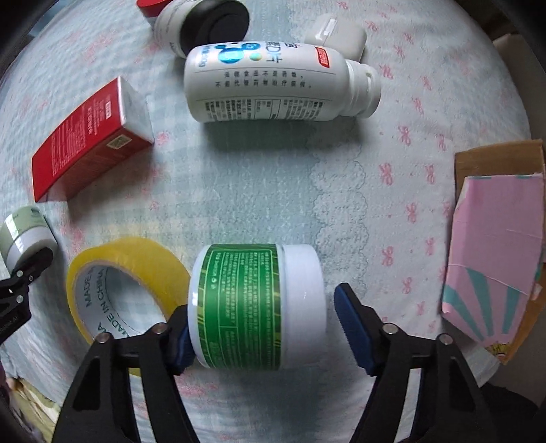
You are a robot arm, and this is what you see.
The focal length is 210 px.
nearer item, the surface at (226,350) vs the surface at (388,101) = the surface at (226,350)
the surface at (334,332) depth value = 14.7 centimetres
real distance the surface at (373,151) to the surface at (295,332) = 12.6 centimetres
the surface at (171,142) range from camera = 11.9 centimetres
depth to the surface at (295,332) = 8.0 centimetres
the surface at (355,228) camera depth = 13.6 centimetres
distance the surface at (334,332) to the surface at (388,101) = 18.7 centimetres
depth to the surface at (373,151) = 12.8 centimetres
